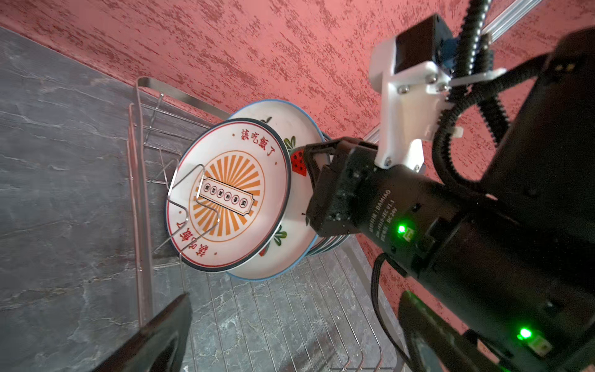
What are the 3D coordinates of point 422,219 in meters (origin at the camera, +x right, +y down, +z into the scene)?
(0.070, 0.018, 0.115)

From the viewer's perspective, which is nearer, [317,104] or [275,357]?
[275,357]

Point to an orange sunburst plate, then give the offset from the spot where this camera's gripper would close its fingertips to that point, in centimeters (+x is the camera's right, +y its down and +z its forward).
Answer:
(225, 193), offset (-8.6, -4.1, 16.9)

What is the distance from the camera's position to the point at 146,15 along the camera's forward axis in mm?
339

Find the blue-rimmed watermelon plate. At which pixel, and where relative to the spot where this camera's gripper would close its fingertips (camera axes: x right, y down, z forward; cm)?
(289, 128), offset (-0.6, -11.8, 17.2)

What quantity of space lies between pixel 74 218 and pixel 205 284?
0.509 feet

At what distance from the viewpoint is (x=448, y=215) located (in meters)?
0.108

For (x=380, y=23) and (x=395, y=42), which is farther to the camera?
(x=380, y=23)

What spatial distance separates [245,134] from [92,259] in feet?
0.666

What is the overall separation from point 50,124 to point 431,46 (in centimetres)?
40.1

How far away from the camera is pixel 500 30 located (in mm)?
606

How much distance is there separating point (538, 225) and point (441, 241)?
0.035 meters

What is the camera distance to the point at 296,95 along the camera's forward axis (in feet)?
1.810

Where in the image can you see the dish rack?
(142, 193)

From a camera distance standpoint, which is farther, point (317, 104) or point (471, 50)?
point (317, 104)

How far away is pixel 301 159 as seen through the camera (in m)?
0.251

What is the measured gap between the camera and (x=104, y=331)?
0.618 feet

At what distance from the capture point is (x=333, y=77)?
1.799ft

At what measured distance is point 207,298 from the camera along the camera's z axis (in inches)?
10.45

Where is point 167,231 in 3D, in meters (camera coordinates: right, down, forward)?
(-0.165, 0.056, 0.271)
